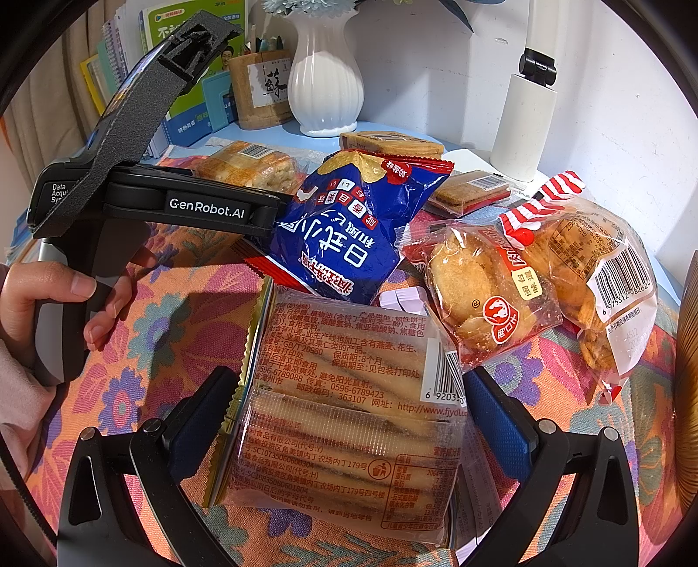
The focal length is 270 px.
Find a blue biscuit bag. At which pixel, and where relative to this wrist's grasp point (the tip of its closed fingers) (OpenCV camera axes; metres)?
(349, 231), offset (0.000, -0.064, -0.011)

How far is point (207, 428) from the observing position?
76mm

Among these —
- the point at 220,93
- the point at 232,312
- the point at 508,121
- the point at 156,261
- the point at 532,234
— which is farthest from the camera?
the point at 220,93

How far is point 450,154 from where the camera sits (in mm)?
225

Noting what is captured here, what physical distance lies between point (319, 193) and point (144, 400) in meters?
0.141

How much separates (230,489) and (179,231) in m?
0.176

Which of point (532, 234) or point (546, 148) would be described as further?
point (546, 148)

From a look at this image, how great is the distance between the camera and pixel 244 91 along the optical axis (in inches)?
11.12

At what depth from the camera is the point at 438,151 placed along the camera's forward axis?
15.9 centimetres

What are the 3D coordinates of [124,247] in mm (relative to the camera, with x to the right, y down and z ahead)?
(-103, -21, 92)

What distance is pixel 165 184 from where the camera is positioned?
0.086 metres

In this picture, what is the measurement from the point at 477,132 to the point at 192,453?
373 mm

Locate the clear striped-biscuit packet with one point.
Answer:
[344,419]

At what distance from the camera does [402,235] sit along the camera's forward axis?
0.422 ft

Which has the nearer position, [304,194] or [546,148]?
[304,194]

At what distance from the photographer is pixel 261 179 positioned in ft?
0.502

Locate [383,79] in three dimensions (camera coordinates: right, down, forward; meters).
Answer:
(0.048, -0.277, 0.266)

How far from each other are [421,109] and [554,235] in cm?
27.8

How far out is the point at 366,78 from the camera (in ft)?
0.907
